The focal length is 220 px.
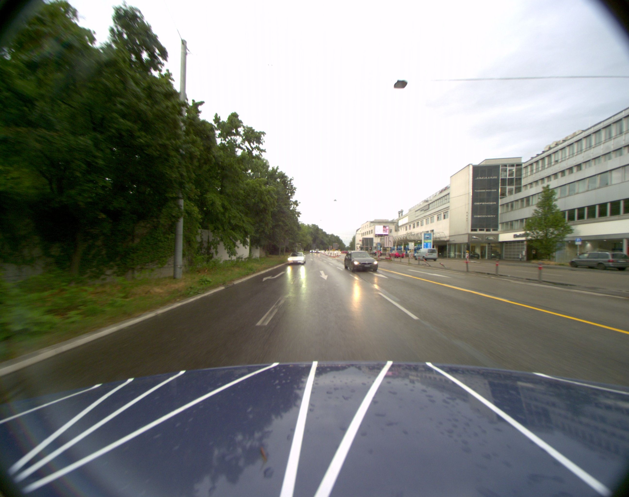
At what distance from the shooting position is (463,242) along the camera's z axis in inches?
1818

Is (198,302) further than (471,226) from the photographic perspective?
No

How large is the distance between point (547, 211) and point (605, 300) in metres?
30.8

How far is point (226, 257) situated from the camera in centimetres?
1847

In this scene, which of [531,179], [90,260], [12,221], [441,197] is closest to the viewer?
[12,221]

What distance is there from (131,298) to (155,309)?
3.52 ft

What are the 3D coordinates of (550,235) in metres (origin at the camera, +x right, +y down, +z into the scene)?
(29.49, -1.94, 27.73)

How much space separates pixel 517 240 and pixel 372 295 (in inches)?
1827

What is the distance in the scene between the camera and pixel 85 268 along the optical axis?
8670 mm

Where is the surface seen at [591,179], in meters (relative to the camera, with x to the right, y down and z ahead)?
(34.59, -8.94, 27.76)

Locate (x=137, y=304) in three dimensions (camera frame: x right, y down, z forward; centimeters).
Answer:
(-495, 150, 614)

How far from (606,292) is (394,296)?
856 centimetres

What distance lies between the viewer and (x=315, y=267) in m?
20.5

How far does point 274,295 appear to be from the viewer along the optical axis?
8.31 m

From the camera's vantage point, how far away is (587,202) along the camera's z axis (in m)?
26.7

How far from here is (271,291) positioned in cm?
932

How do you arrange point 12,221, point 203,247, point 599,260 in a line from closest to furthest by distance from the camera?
point 12,221
point 203,247
point 599,260

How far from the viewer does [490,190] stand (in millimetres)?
43445

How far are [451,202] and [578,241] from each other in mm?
27351

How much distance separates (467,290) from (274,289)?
306 inches

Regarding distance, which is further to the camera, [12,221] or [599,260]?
[599,260]

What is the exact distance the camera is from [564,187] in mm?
31364

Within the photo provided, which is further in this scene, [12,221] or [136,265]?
[136,265]
